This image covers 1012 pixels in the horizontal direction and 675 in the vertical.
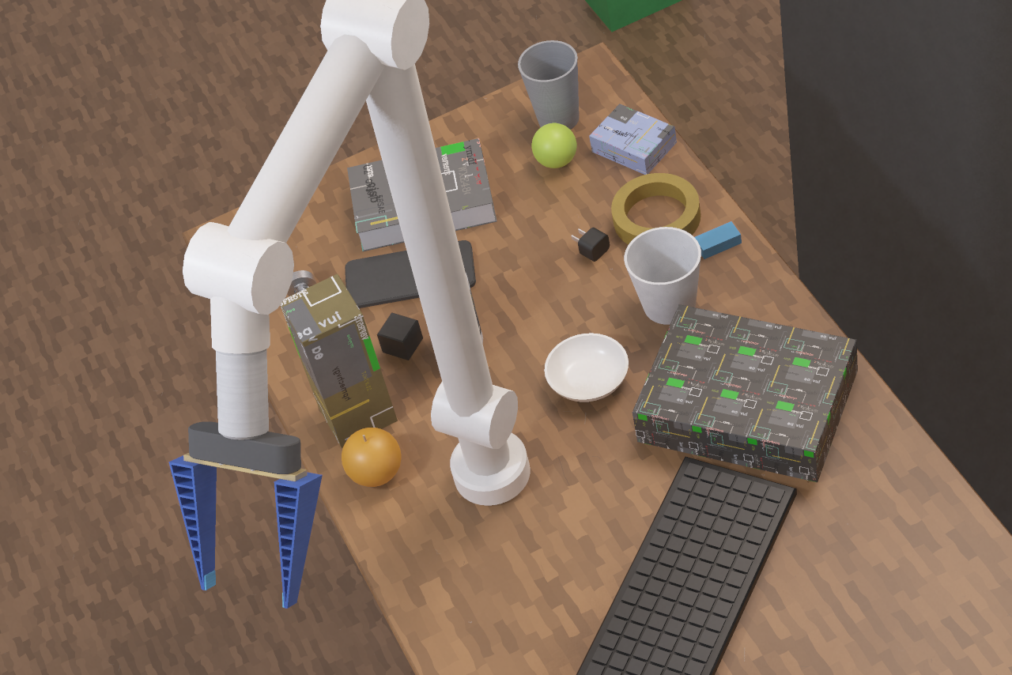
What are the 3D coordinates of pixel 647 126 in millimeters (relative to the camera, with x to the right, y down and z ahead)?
(178, -265, 2524)

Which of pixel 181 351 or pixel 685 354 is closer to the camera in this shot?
pixel 685 354

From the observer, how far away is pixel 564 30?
12.646 feet

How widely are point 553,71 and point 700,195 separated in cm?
26.4

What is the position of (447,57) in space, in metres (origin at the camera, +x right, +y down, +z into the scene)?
(-0.112, -0.538, 3.858)

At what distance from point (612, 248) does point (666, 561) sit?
47.1cm

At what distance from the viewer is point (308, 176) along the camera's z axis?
1729mm

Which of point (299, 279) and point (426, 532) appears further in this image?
point (299, 279)

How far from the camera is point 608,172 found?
2526 mm

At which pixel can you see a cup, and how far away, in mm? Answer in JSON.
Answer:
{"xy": [552, 81], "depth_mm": 2501}

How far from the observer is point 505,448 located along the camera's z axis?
220.2 centimetres

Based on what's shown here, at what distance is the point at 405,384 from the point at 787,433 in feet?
1.537

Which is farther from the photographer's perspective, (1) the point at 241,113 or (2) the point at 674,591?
(1) the point at 241,113

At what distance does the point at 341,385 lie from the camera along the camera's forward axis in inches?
88.18

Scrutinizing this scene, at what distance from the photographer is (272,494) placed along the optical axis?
3.253 metres

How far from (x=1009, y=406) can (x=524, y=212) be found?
28.15 inches

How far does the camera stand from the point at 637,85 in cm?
261.8

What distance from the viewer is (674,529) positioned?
7.064ft
